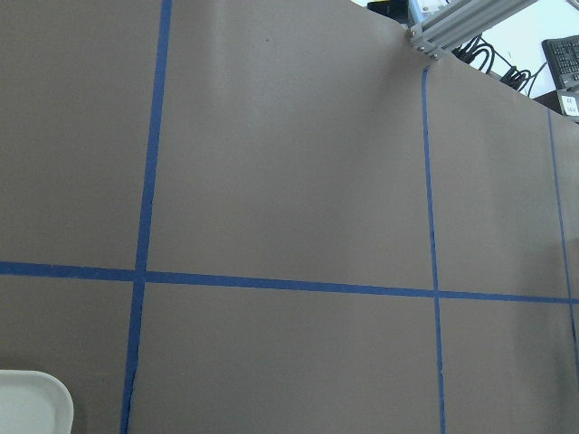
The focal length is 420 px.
- What distance separates the spot at (377, 304) from the camera?
- approximately 0.520 meters
- Quick check: how far is the spot at (221, 236) from the spot at (34, 132)?
- approximately 0.182 meters
- which is deeper the spot at (462, 255) or the spot at (170, 338)
- the spot at (462, 255)
- Depth ordering question: the spot at (34, 132) in front of the spot at (149, 42) relative to the camera? Write 1 for yes and 0 for no.
- 1
